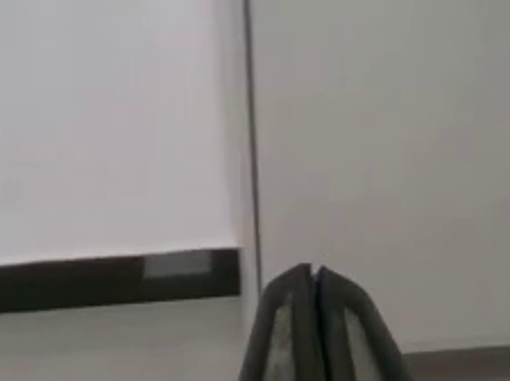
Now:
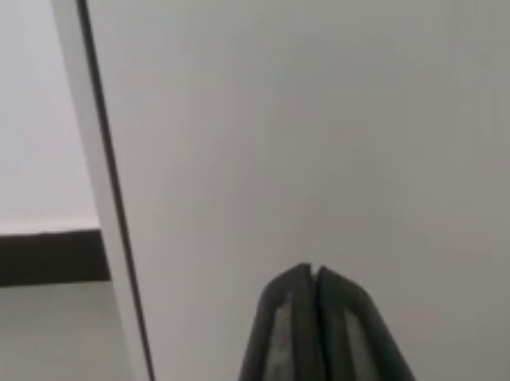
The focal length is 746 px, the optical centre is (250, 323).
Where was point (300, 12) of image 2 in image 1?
[388, 16]
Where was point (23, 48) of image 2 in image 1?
[154, 101]
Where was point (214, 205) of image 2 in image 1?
[327, 155]
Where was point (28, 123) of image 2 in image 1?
[151, 160]
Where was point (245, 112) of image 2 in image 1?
[352, 84]
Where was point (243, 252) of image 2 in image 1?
[344, 194]
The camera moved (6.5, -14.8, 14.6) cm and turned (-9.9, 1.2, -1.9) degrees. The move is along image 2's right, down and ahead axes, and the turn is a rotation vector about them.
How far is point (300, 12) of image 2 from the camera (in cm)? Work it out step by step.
Same point in image 1: (388, 16)
Lens distortion: small
Without the rotation = (388, 16) rotated by (9.9, -1.2, 1.9) degrees = (397, -141)
Shift in y = -141 - 12 = -153 px
Pixels from centre = -141 - 323 = -464 px
Depth = (focal length × move down - pixels from centre × move ahead) / shift = (746 × (-14.8) - (-464) × 14.6) / (-153) = (-11040.8 - (-6774.4)) / (-153) = -4266.4 / (-153) = 27.9 cm
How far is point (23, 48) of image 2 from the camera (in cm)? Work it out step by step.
Same point in image 1: (154, 101)
Lens distortion: small
Without the rotation = (154, 101) rotated by (9.9, -1.2, 1.9) degrees = (141, -53)
Shift in x = 141 - 23 = 118 px
Pixels from centre = 141 - 250 = -109 px
Depth = (focal length × move right - pixels from centre × move ahead) / shift = (746 × 6.5 - (-109) × 14.6) / 118 = (4849 - (-1591.4)) / 118 = 6440.4 / 118 = 54.6 cm
